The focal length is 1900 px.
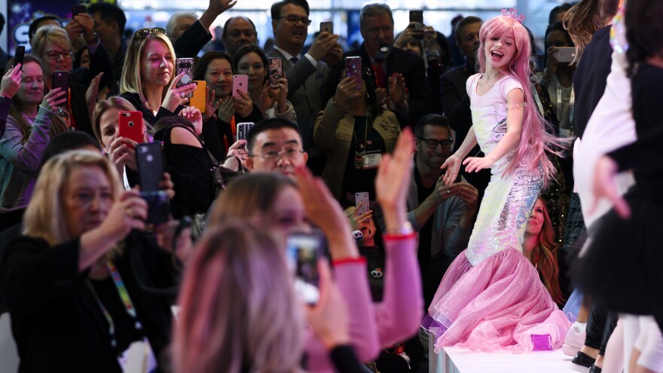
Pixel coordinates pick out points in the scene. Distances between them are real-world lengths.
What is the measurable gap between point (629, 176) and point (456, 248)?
13.3 feet

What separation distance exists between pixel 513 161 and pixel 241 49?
2513mm

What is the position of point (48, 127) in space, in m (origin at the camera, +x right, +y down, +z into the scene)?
(-1.40, -0.29, 9.38)

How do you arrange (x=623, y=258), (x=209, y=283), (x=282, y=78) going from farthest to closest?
(x=282, y=78) > (x=623, y=258) > (x=209, y=283)

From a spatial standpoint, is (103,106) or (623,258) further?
(103,106)

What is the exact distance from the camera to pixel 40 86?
9932 millimetres

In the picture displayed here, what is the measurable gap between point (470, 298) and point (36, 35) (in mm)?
3363

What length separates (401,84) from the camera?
11.1 m

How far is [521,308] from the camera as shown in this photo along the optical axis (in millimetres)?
8801

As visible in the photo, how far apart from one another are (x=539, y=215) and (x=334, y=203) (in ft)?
17.3

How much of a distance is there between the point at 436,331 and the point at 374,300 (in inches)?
13.9

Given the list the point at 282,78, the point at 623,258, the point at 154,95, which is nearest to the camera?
the point at 623,258

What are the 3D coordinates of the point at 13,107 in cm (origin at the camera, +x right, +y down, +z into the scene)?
(-167, -42, 996)

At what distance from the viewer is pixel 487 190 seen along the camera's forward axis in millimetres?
9094

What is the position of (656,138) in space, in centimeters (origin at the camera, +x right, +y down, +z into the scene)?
(85, -13, 499)

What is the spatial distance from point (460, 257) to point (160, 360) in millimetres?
4798

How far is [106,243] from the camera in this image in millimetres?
4599

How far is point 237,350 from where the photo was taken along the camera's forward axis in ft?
10.5

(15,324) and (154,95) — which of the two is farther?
(154,95)

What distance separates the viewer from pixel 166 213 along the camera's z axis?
5.04m

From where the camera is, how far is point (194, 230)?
6726 millimetres

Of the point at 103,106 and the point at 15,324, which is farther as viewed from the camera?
the point at 103,106

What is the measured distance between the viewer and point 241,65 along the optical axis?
10786mm
